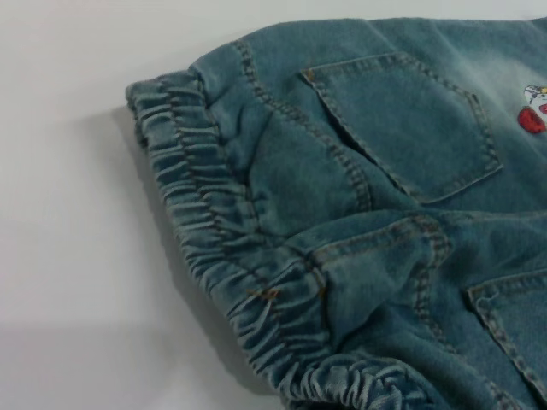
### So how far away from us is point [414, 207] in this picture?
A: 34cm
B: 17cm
A

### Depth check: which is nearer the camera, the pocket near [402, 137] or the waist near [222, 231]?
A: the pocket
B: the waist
B

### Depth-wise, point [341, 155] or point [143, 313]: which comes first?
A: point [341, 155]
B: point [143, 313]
B

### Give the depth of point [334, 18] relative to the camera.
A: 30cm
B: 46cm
B

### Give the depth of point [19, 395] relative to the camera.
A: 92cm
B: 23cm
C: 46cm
B

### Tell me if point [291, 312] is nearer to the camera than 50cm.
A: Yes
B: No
A

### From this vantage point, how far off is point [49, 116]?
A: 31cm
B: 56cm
A

